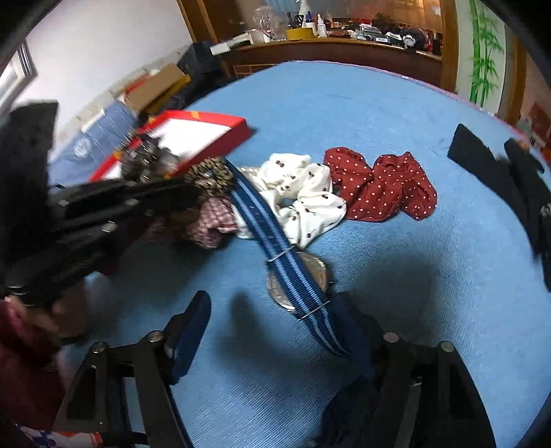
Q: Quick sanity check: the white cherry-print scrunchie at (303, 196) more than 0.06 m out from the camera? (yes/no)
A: Yes.
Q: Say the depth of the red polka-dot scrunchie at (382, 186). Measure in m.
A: Roughly 0.143 m from the viewpoint.
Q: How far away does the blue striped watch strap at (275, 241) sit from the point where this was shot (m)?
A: Roughly 0.138 m.
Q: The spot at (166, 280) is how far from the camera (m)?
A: It's about 0.168 m away.
